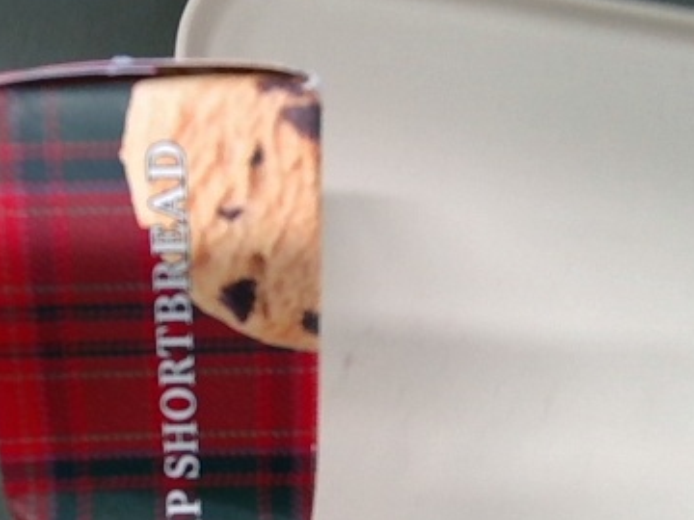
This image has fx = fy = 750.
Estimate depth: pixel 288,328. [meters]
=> 0.083 metres
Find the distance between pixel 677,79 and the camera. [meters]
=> 0.294 metres
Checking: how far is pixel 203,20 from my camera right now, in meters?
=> 0.245 metres
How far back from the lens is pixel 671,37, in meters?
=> 0.292 metres
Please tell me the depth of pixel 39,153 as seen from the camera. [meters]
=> 0.077 metres
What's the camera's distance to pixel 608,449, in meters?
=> 0.297 metres
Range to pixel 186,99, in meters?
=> 0.079 metres
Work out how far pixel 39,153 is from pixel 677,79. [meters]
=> 0.268 metres
